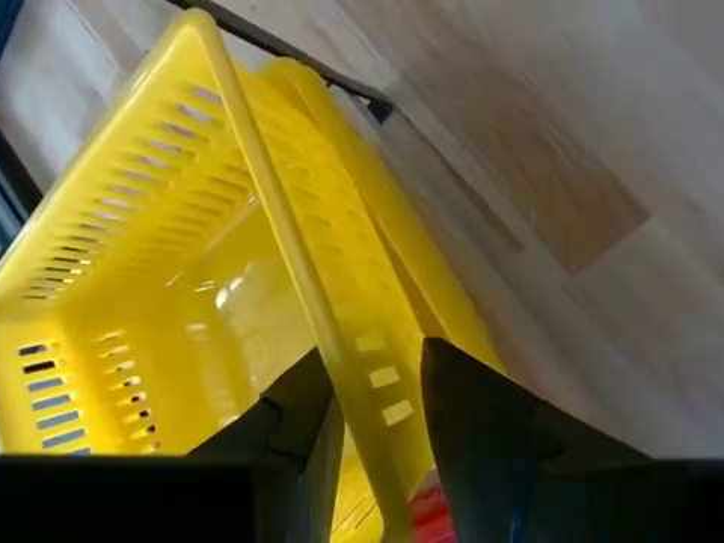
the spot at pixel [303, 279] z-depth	0.093 m.
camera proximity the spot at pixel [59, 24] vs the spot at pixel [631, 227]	The spot at pixel [631, 227].
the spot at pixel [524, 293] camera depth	0.219 m.
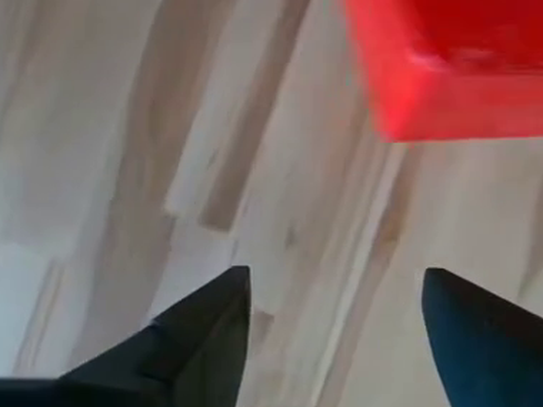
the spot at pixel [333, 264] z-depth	0.295 m.
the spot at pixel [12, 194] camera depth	0.296 m.
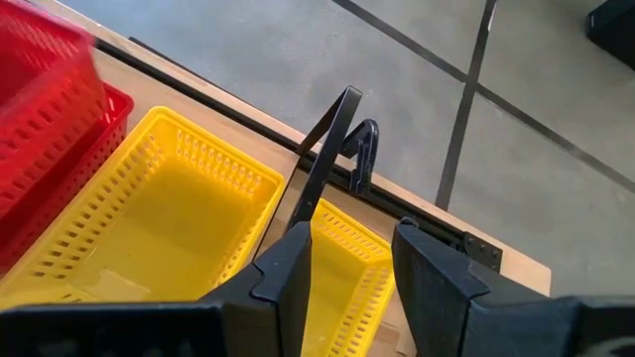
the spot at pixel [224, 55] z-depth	1.295 m.
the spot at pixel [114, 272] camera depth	0.255 m.
